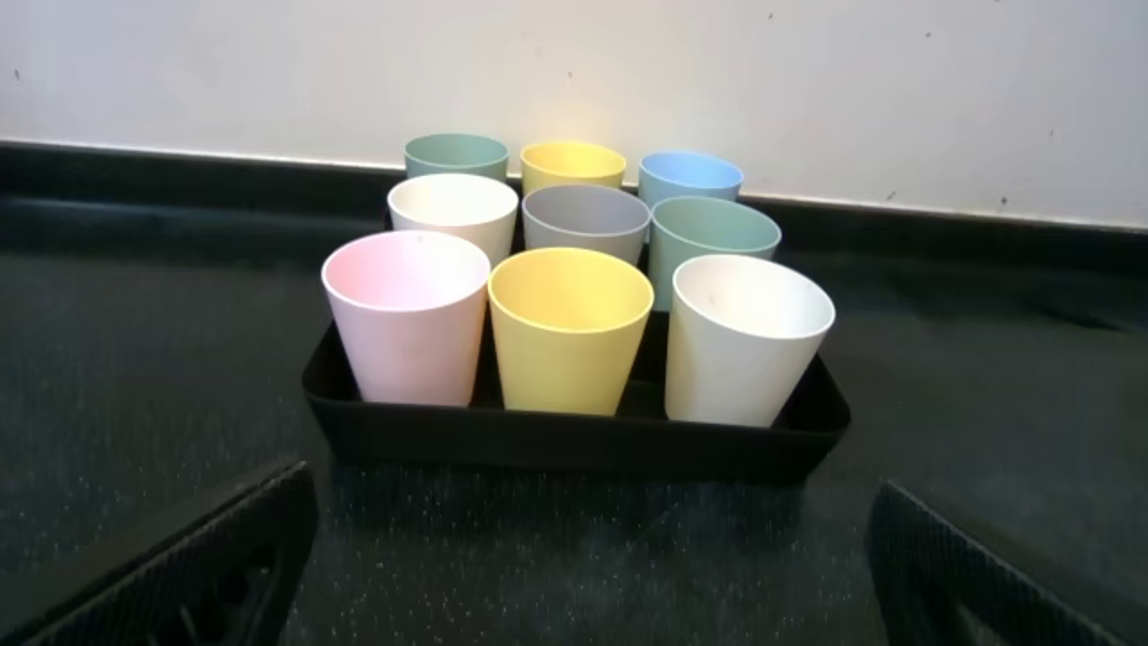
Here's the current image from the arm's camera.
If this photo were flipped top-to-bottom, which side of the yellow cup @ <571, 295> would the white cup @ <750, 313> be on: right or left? Right.
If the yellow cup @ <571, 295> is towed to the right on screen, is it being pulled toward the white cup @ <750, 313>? Yes.
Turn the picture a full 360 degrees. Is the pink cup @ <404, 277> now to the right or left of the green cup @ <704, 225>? Left.
